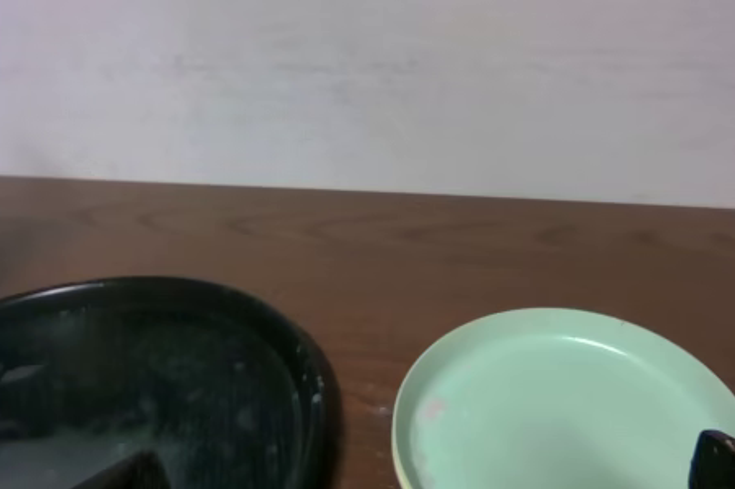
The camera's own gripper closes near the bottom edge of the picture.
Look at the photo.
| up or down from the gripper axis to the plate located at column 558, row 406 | down |
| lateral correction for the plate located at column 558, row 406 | right |
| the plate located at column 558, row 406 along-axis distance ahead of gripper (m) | 0.187 |
